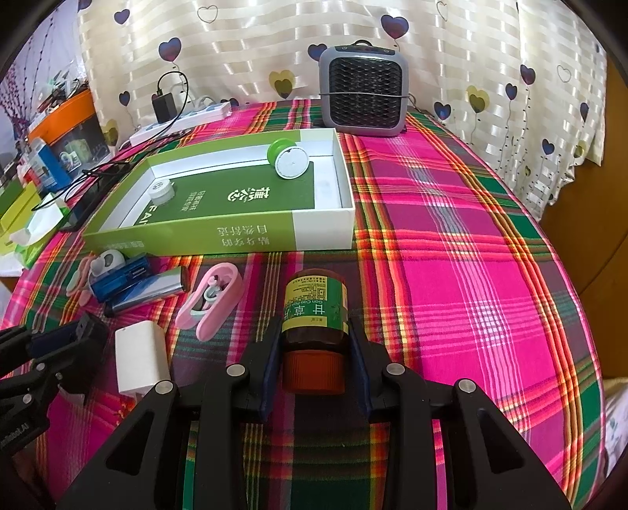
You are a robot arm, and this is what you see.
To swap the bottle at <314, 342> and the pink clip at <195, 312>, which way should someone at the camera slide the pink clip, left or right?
right
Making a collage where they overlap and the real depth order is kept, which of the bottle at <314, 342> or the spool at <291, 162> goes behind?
the spool
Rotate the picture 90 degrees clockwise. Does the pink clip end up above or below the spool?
above
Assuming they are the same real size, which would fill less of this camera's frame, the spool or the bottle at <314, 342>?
the spool
